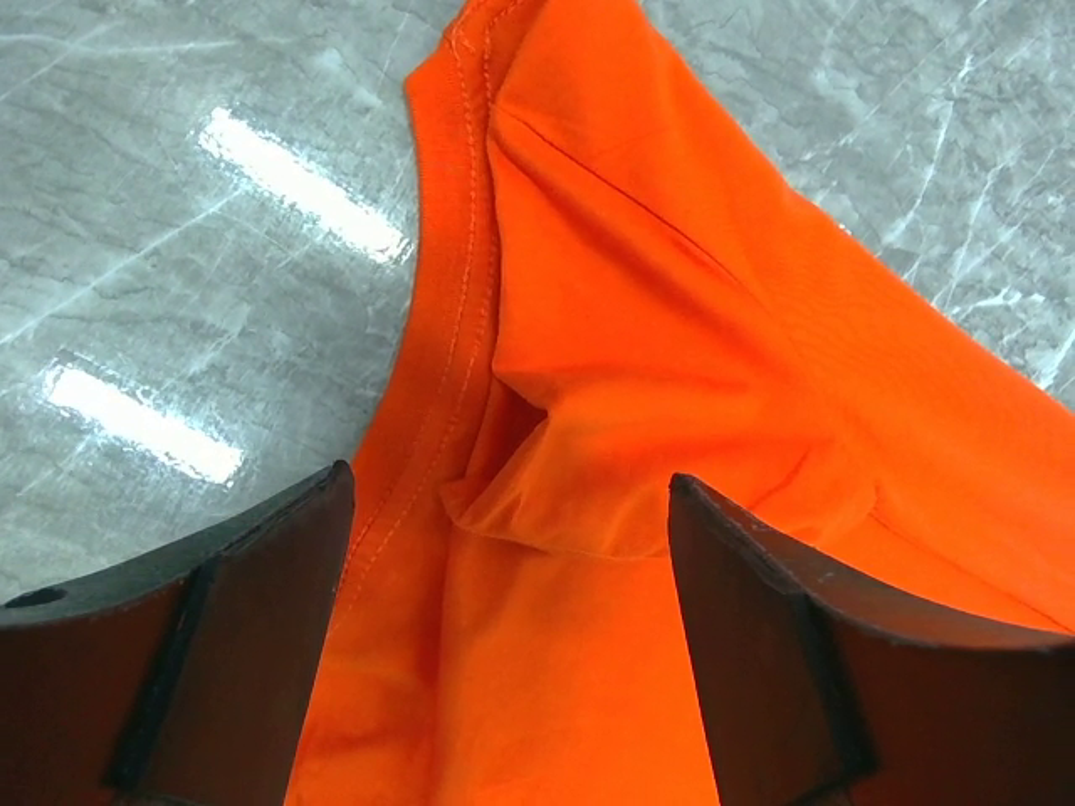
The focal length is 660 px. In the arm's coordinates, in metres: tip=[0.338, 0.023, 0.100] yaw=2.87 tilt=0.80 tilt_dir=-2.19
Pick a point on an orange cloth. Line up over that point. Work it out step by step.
Orange cloth: pixel (635, 314)
Where the gripper would land: (440, 425)
Offset right in the image ≈ 0.070 m
Offset up in the image ≈ 0.038 m
Image right, in the arm's axes = (cos(yaw), sin(yaw)) = (cos(2.87), sin(2.87)) = (-0.963, 0.268)
Image up, in the arm's axes = (-sin(yaw), cos(yaw)) = (-0.268, -0.963)
Move = offset right · image right + offset up · image up = 0.070 · (-0.963, 0.268) + 0.038 · (-0.268, -0.963) = (-0.078, -0.018) m
New position = tip + move = (0.338, 0.023) + (-0.078, -0.018) = (0.260, 0.005) m
Distance to move = √((-0.078)² + (-0.018)²) = 0.080 m
Lined up already (within 0.02 m)? 0.080 ≥ 0.02, so no
